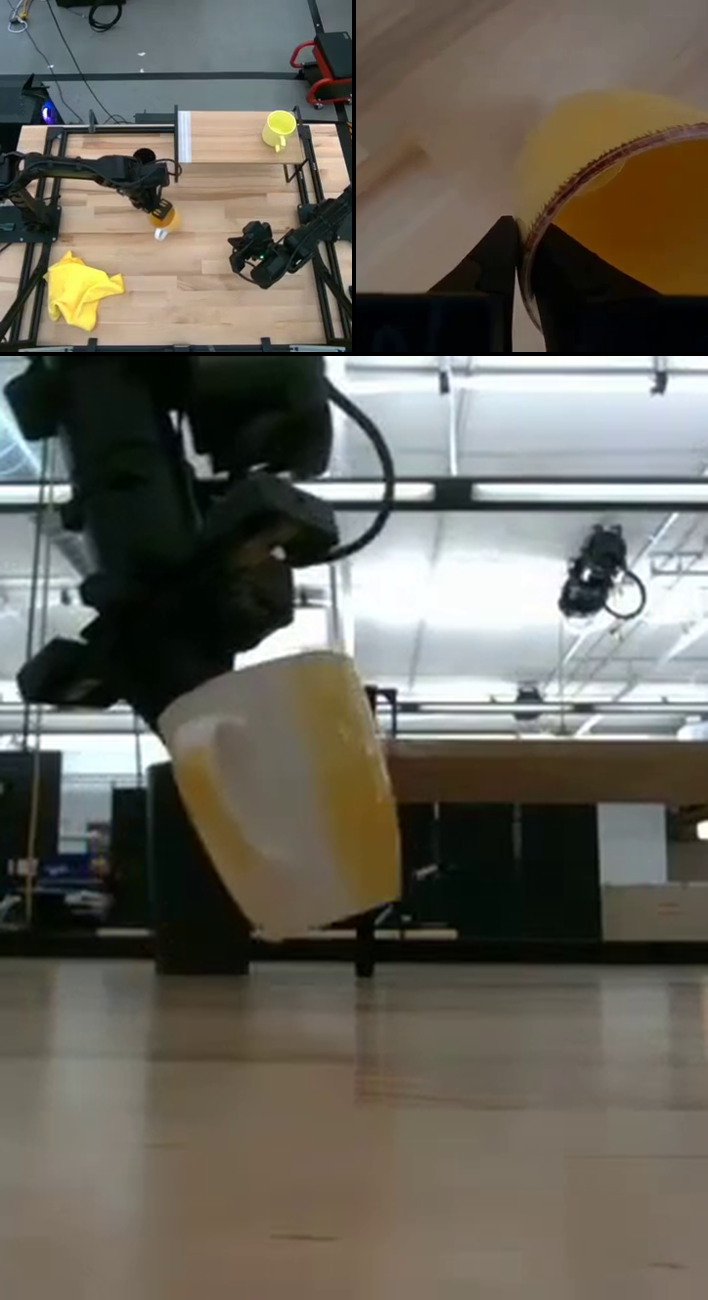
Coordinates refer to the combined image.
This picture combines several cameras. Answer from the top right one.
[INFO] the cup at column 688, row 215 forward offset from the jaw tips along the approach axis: 20 millimeters.
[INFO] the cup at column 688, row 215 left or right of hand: Right.
